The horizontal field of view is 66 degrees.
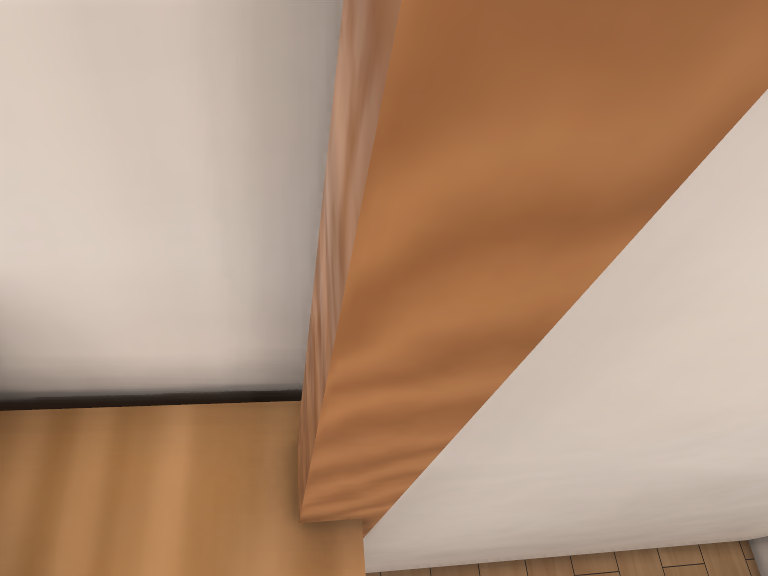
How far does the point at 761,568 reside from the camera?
1.653m

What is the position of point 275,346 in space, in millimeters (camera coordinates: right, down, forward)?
(-50, 27, 272)

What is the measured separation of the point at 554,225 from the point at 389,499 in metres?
0.194

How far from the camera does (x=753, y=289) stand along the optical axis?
0.265m

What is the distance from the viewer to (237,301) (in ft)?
0.764

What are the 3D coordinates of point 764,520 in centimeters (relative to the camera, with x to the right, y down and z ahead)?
(78.7, 48.1, 122.6)

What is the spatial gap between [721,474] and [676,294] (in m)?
0.541

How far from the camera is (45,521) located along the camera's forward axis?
264 millimetres

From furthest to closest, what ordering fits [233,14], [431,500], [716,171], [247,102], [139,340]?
[431,500] > [139,340] > [716,171] > [247,102] > [233,14]

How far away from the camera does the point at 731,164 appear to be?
0.608 ft

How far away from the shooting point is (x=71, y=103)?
14.2 centimetres

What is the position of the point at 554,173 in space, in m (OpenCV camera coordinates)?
(0.020, -0.014, 0.071)

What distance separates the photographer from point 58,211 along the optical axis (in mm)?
176

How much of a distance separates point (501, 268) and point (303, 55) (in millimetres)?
78

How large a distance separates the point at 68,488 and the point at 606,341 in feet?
0.880

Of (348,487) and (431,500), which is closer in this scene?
(348,487)

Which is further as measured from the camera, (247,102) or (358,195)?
(247,102)

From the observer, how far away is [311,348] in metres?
0.178

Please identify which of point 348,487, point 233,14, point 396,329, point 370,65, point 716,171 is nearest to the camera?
point 370,65

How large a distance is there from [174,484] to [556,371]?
0.685 feet

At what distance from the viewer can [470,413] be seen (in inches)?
5.98

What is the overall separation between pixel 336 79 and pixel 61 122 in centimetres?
8.4

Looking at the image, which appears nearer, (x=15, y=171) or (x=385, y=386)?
(x=385, y=386)
